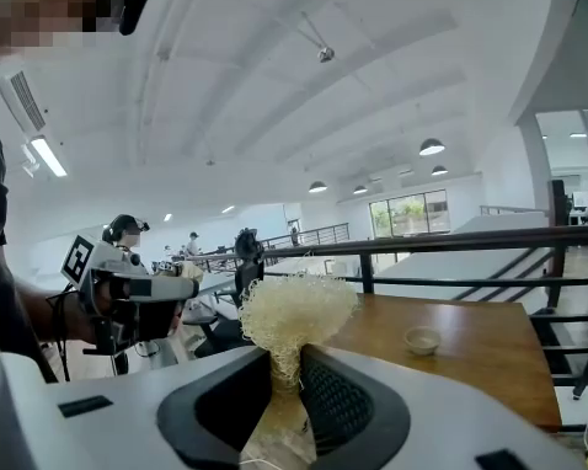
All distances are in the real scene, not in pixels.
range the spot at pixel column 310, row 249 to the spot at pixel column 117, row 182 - 519cm
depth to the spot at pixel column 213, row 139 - 405cm
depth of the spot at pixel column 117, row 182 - 348cm
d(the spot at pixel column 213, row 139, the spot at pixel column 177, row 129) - 95cm
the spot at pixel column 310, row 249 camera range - 137cm
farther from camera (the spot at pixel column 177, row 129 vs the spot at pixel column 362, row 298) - The spot at pixel column 177, row 129
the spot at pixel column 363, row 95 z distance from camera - 339cm
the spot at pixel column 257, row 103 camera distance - 333cm
